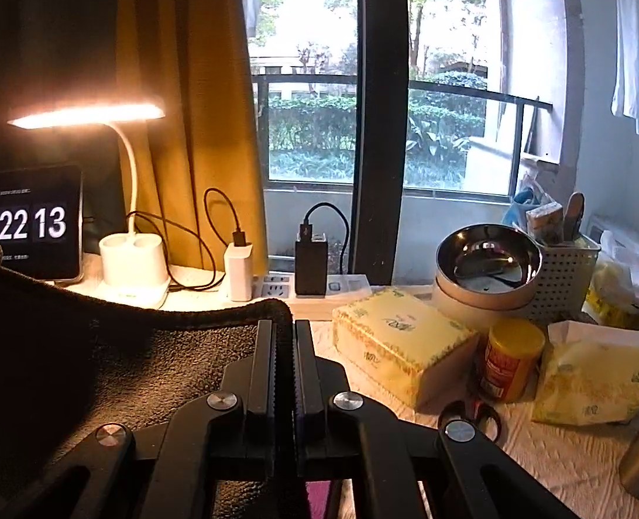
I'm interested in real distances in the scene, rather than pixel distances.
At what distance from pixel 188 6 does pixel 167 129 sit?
0.523 feet

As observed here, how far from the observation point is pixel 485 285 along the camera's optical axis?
0.342 m

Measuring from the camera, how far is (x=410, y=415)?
288 millimetres

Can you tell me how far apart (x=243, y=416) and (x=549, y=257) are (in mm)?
381

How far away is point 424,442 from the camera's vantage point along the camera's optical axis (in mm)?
72

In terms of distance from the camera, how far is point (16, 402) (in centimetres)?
11.9

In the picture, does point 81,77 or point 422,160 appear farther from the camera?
point 422,160

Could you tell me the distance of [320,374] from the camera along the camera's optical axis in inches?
3.74

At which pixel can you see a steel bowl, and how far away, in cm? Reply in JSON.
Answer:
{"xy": [488, 262], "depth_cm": 36.7}

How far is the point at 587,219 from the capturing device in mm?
1767

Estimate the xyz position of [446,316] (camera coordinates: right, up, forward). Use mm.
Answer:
(125, -57, 338)

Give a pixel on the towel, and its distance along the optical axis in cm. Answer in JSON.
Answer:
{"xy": [82, 367], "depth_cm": 13.4}

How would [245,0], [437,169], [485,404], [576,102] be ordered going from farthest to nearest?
[437,169], [576,102], [245,0], [485,404]

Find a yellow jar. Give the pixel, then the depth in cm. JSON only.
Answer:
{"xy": [512, 361], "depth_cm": 27.4}

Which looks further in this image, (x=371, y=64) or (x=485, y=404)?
(x=371, y=64)

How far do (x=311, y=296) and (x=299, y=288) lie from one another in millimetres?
17

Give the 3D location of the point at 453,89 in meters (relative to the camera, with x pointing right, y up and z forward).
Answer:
(0.791, 0.945, 1.795)

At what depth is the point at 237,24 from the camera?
0.323m

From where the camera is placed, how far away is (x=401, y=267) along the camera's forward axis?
2.024 feet

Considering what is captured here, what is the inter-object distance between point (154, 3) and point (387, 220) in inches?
17.85
